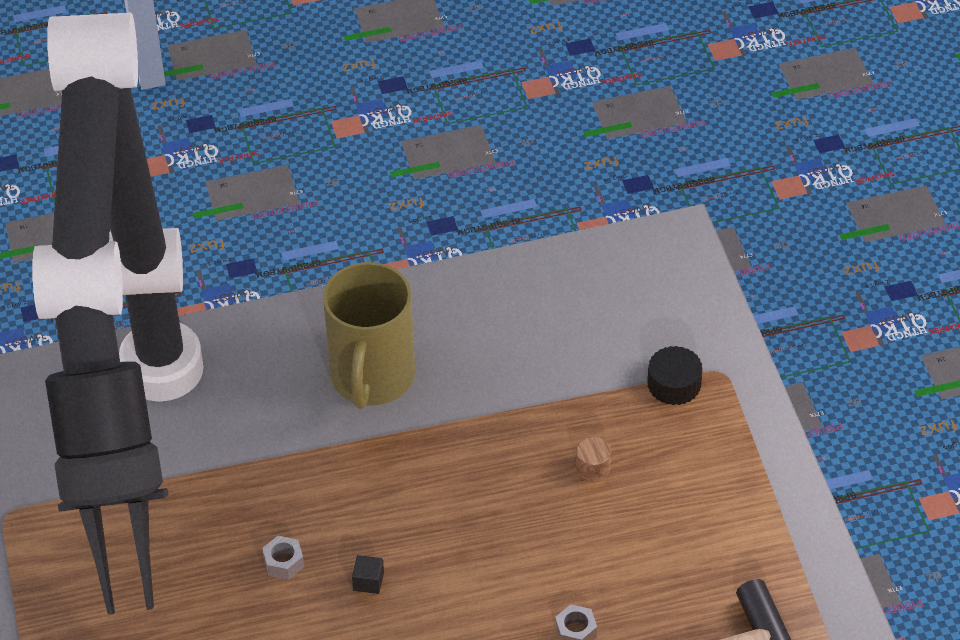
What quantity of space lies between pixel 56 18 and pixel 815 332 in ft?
6.044

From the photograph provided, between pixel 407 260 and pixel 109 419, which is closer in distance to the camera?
pixel 109 419

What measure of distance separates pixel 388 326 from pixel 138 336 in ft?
0.763

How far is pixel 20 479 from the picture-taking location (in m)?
2.398

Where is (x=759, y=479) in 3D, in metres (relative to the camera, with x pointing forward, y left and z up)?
(2.384, -0.251, -0.143)

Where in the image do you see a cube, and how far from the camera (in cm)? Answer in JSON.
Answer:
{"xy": [368, 574], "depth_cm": 229.6}

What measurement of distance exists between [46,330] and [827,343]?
108.5 cm

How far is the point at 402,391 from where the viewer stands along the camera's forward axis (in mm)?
2450

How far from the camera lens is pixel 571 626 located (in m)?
2.287

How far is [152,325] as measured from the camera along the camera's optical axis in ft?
7.833

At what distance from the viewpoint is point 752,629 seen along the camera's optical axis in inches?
89.44

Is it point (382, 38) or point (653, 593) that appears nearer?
point (653, 593)

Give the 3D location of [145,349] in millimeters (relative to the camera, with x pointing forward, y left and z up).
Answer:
(2417, 305, -27)

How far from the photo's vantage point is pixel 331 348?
2.414 metres

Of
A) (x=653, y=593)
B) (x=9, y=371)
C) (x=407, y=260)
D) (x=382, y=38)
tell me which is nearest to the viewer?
(x=653, y=593)

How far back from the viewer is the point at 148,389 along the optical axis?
2436 millimetres

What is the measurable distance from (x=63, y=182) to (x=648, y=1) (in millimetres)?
2181

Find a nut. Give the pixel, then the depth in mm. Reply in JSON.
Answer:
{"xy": [283, 548], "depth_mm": 2333}

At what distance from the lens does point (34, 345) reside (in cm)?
367.6
